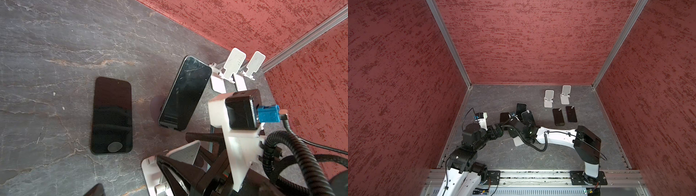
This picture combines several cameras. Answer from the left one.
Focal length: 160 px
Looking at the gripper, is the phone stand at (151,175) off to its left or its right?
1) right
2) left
2

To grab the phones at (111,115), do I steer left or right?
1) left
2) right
1

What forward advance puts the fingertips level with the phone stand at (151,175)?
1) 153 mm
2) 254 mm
1

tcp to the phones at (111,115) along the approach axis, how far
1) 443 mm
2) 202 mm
2

